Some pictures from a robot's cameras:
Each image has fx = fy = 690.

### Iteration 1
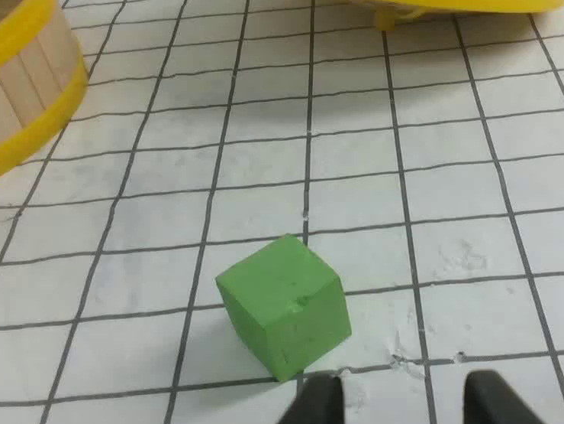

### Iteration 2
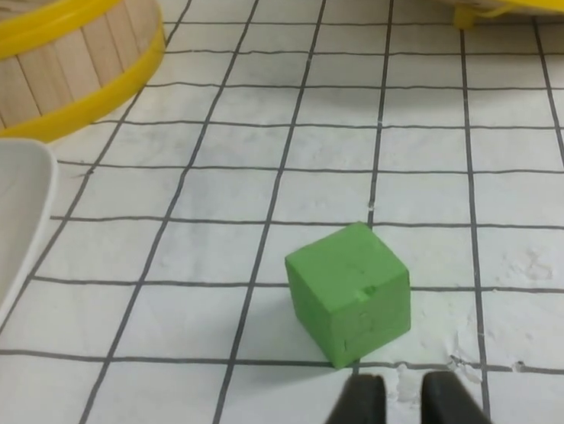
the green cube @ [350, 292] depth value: 23.7 cm
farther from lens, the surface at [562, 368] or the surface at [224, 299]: the surface at [224, 299]
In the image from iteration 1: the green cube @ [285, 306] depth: 24.0 cm
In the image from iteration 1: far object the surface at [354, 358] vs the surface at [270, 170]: the surface at [270, 170]
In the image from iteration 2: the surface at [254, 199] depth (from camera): 33.8 cm
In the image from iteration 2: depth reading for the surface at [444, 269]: 28.9 cm
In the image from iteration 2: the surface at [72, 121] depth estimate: 39.0 cm
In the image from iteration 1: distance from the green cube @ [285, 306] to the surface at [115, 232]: 13.2 cm
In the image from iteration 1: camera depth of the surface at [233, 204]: 34.4 cm
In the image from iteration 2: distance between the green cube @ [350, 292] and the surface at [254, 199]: 11.2 cm
